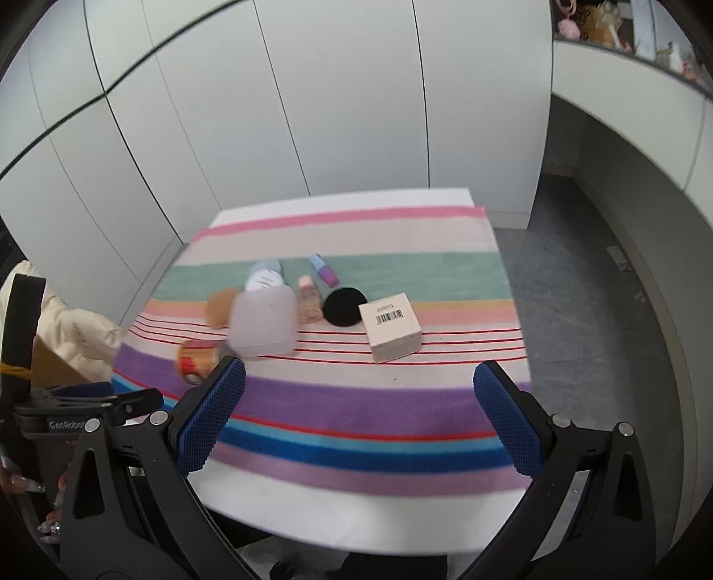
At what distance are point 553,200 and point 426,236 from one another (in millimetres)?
1207

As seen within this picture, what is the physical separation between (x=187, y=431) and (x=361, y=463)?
0.678ft

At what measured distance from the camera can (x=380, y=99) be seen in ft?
2.413

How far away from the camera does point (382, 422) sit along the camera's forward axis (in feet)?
0.802

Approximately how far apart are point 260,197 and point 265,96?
0.457 metres

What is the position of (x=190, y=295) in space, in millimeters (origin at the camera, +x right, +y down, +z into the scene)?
(-287, 23, 411)

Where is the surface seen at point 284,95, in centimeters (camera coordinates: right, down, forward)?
(-24.7, -62.7, 75.0)

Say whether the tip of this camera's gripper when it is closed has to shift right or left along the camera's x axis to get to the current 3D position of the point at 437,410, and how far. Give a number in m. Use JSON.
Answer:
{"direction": "right", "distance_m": 0.078}

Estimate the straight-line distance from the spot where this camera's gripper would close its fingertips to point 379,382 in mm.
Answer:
161

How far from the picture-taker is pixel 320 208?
1.652ft

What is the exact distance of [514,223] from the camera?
3.320 ft

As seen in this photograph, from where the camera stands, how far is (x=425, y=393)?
0.256m

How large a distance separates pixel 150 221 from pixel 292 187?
2.789 feet

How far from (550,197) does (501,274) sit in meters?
1.225

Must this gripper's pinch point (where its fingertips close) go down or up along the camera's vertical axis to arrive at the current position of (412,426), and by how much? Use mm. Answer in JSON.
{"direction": "down", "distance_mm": 103}

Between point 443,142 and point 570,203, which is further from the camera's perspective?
point 570,203

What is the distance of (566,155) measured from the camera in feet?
3.800

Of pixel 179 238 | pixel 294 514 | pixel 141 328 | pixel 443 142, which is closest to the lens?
pixel 294 514

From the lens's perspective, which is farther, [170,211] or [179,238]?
[179,238]

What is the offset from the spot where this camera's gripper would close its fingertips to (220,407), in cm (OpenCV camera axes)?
(-5.4, 1.2, -4.1)

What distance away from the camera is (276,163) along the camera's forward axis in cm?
96.3

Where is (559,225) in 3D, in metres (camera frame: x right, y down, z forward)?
(0.930, -0.262, 1.000)

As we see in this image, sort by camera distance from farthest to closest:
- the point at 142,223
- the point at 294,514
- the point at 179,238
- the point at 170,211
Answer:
the point at 179,238 > the point at 170,211 > the point at 142,223 > the point at 294,514

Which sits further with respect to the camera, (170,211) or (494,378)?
(170,211)

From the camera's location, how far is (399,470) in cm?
21.0

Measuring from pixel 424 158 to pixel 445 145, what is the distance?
8.8 cm

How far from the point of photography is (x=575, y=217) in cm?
101.6
